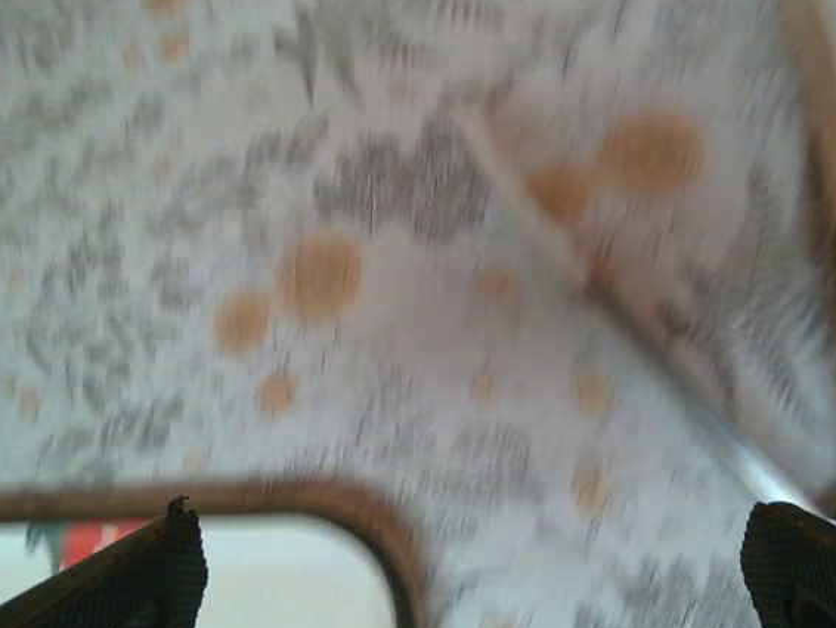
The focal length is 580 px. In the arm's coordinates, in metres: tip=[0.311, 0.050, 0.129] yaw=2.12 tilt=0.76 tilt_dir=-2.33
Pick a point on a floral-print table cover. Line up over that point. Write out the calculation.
Floral-print table cover: pixel (183, 132)
Going straight down, the gripper lands at: (552, 515)
Offset right in the picture ≈ -0.173 m
Offset up in the picture ≈ 0.185 m
Picture right, in the arm's axes = (cos(yaw), sin(yaw)) = (cos(2.12), sin(2.12)) = (-0.522, 0.853)
Picture up, in the arm's axes = (-sin(yaw), cos(yaw)) = (-0.853, -0.522)
Move = offset right × picture right + offset up × picture up = -0.173 × (-0.522, 0.853) + 0.185 × (-0.853, -0.522) = (-0.067, -0.244) m
Target = tip + move = (0.311, 0.050) + (-0.067, -0.244) = (0.244, -0.194) m
Length of the move = √((-0.067)² + (-0.244)²) = 0.253 m
Lined up before the move (within 0.02 m)? 0.253 ≥ 0.02, so no
